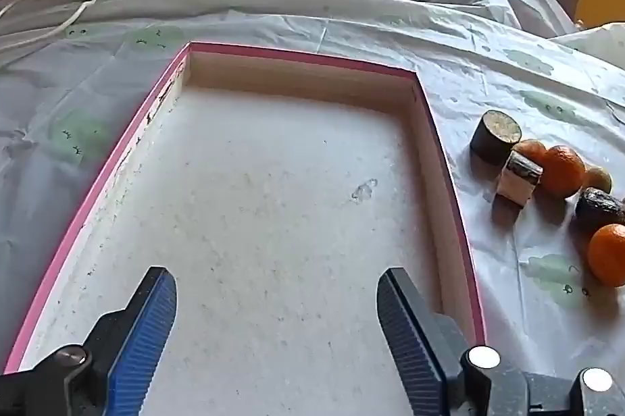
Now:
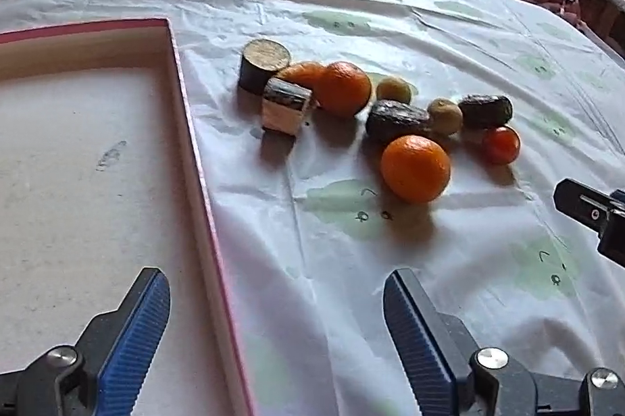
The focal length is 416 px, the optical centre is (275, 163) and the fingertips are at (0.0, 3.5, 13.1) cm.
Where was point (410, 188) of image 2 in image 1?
[609, 272]
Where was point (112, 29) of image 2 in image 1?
[364, 70]
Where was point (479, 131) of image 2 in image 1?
out of view
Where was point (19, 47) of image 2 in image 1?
[269, 65]
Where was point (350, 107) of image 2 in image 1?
[567, 189]
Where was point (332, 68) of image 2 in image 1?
[557, 150]
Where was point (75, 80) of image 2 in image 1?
[318, 109]
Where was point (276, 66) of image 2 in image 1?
[511, 139]
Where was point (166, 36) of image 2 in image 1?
[414, 89]
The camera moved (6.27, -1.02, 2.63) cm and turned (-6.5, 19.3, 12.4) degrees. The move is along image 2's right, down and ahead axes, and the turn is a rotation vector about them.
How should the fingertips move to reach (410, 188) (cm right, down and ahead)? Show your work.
Match in image 1: (609, 272)
Lens distortion: too large to triangulate
Estimated depth ≈ 22.0 cm
Right of the camera ≈ 7.4 cm
Down from the camera ≈ 1.4 cm
From the fingertips = (right, down, depth) − fingertips = (7.4, 1.4, 22.0) − (0.0, 3.5, 13.1) = (7.4, -2.1, 8.9) cm
Between the fingers? no
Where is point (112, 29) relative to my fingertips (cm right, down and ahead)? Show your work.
Match in image 1: (364, 70)
Lens distortion: too large to triangulate
Estimated depth ≈ 28.0 cm
Right of the camera ≈ -12.0 cm
Down from the camera ≈ -9.9 cm
From the fingertips = (right, down, depth) − fingertips = (-12.0, -9.9, 28.0) − (0.0, 3.5, 13.1) = (-12.0, -13.4, 14.9) cm
Between the fingers? no
